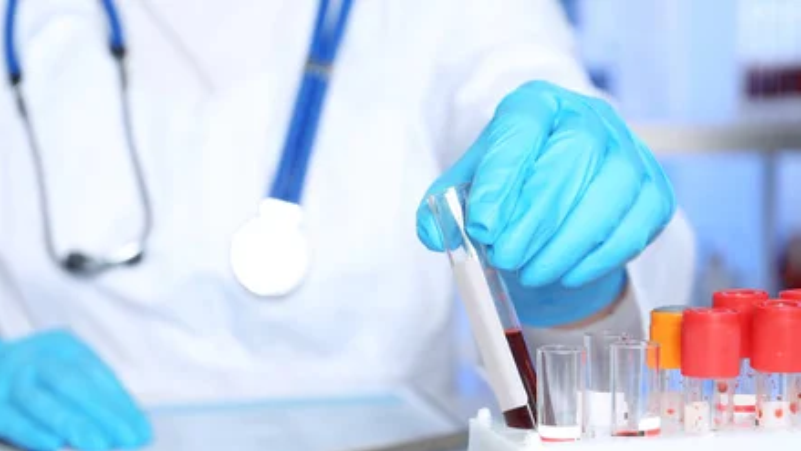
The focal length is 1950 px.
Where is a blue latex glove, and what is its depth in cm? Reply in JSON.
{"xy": [559, 201], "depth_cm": 80.3}
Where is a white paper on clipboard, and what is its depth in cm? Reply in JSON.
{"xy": [256, 450], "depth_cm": 101.7}
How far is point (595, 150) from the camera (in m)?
0.82
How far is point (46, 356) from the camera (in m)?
1.10
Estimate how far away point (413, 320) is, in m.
1.27
